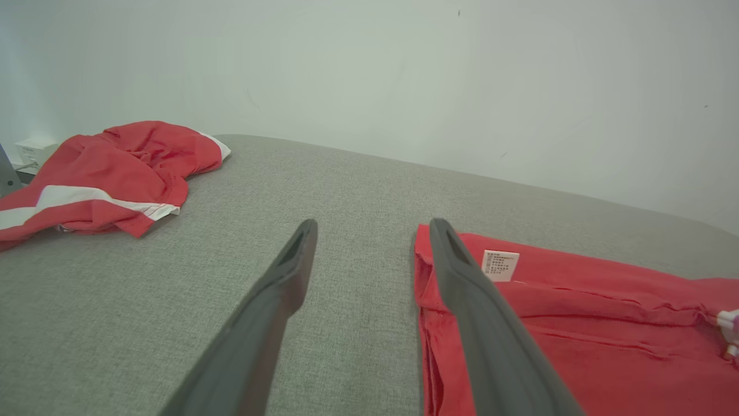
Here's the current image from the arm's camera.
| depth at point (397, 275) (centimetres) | 24 |
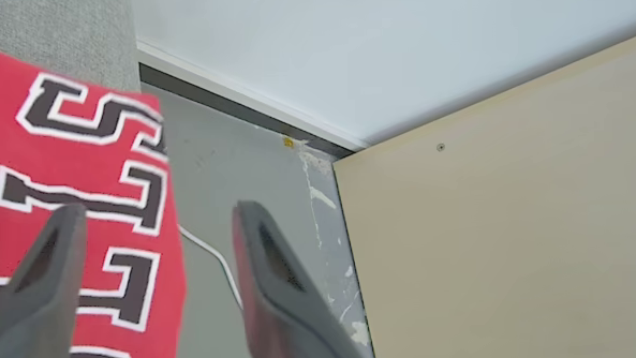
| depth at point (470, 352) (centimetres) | 74 |
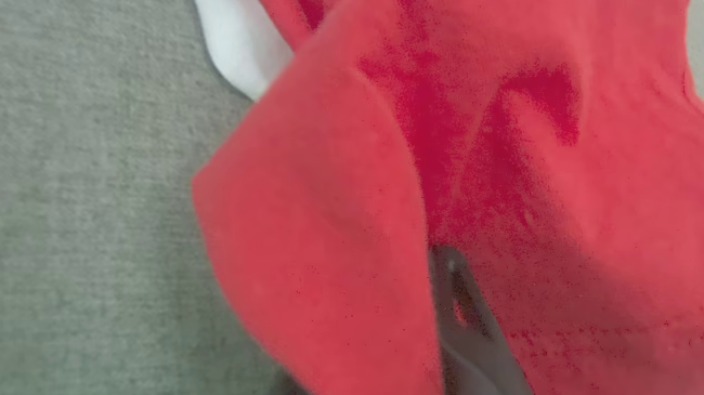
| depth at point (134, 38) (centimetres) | 12 |
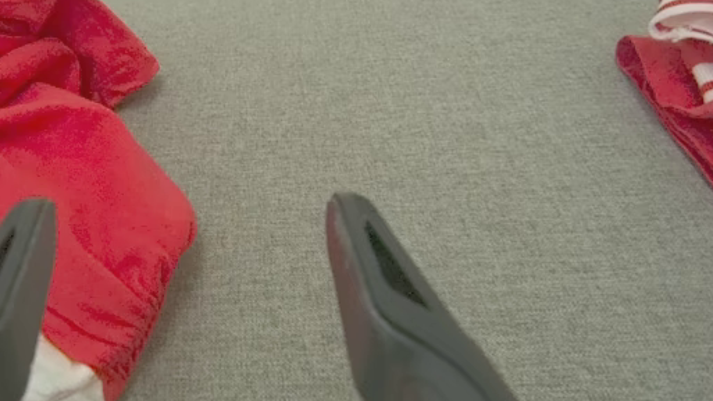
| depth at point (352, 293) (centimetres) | 9 |
